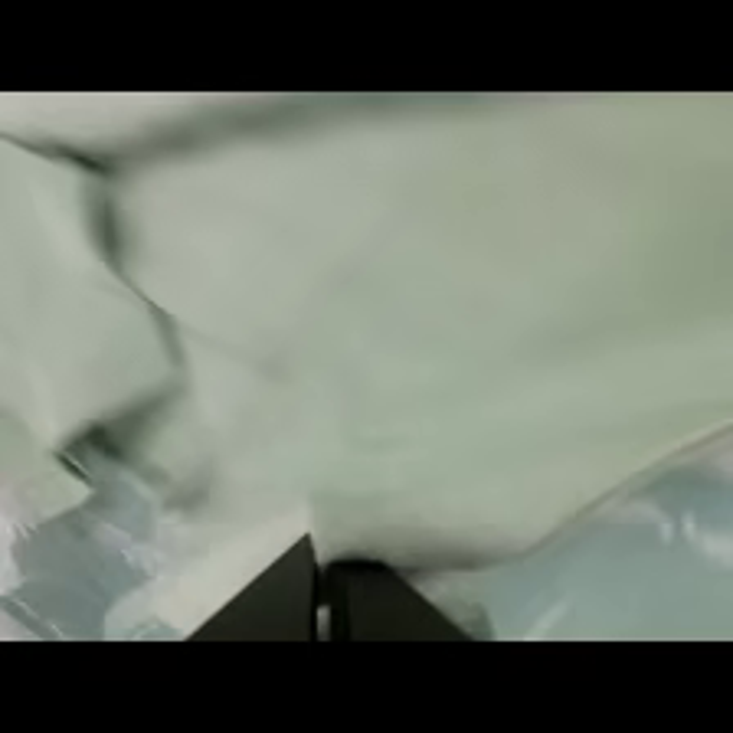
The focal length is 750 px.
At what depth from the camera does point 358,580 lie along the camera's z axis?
0.521 feet

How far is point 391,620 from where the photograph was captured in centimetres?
13.9

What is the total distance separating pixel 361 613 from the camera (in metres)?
0.14

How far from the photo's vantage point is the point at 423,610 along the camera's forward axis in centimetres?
14.4

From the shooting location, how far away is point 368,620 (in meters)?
0.14
